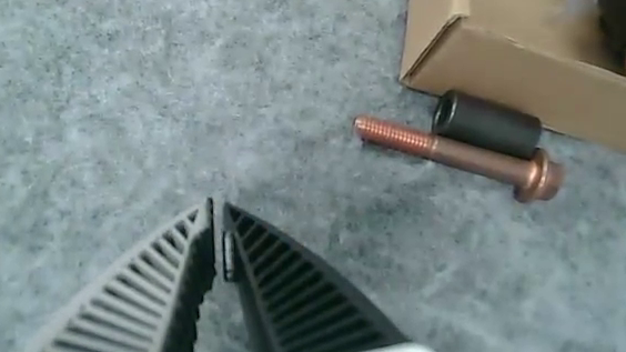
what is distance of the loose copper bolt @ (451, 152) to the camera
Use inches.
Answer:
Roughly 7.5 inches.
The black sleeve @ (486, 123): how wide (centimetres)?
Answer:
Maybe 1.8 centimetres.
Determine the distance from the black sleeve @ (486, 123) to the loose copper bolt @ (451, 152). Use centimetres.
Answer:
Estimated: 1.7 centimetres.
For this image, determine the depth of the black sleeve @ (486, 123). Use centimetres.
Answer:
It's 18.9 centimetres away.
